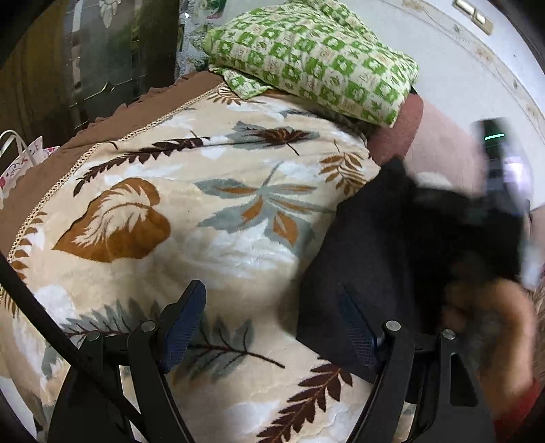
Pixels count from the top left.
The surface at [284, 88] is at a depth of 40.0 cm.
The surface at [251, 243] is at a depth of 20.8 cm.
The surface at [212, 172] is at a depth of 26.3 cm.
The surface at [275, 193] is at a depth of 26.8 cm.
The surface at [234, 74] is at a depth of 41.7 cm.
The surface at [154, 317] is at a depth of 13.9 cm.
